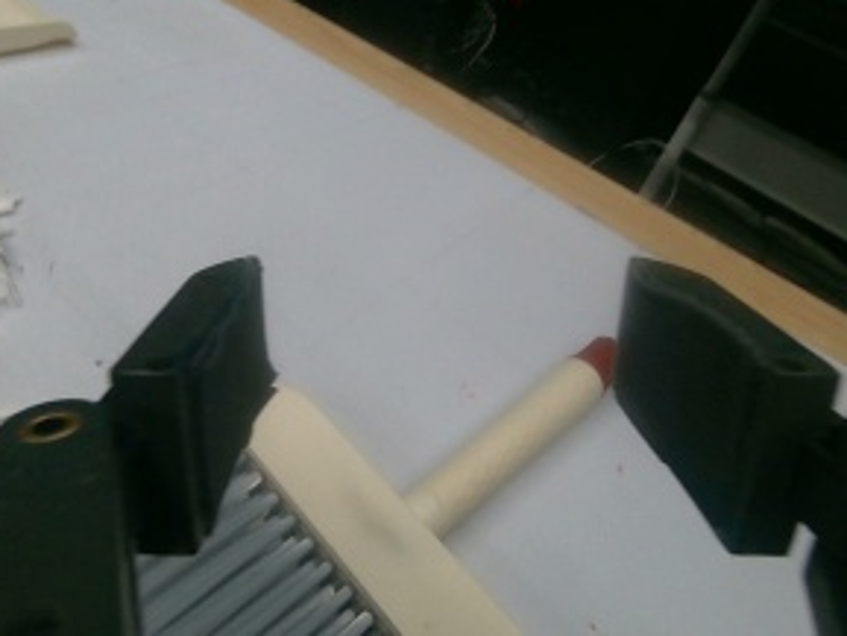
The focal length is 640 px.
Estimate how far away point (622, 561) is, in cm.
24.3
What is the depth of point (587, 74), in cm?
173.0
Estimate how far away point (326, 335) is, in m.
0.291
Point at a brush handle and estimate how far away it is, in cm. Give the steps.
Pixel: (567, 394)
Endpoints: (501, 414), (535, 454)
Apparent size = √((535 - 501)² + (454 - 414)²) = 52 px
Actual size ≈ 2.1 cm
Depth = focal length × actual size / apparent size = 640 × 2.1 / 52 = 25.8 cm
